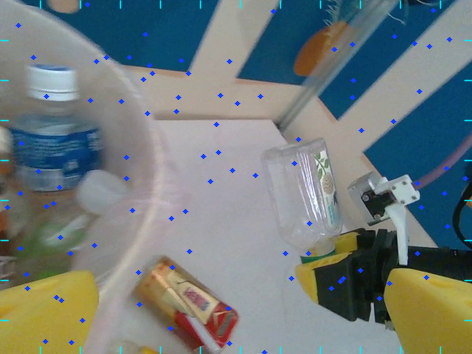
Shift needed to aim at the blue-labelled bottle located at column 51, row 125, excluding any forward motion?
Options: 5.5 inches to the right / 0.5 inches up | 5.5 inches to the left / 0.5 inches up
5.5 inches to the left / 0.5 inches up
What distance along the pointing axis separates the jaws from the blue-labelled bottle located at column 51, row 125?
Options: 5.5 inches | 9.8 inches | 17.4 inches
5.5 inches
